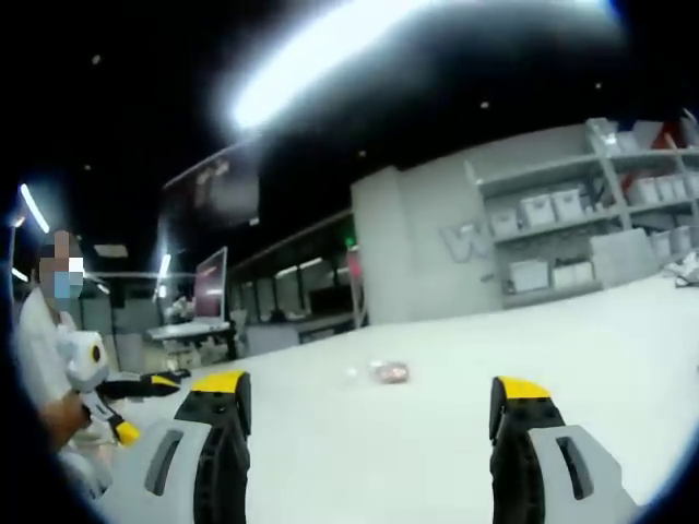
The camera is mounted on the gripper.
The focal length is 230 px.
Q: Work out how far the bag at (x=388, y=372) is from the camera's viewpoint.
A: 45.9 cm
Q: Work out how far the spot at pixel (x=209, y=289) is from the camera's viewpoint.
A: 70.8 cm
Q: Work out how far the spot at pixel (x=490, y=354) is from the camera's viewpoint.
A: 42.2 cm
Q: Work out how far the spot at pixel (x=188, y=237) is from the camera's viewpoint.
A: 71.9 cm
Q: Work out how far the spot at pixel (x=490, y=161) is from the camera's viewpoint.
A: 243.8 cm
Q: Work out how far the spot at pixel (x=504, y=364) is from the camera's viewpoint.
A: 34.9 cm
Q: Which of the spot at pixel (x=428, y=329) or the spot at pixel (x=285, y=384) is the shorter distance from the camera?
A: the spot at pixel (x=285, y=384)
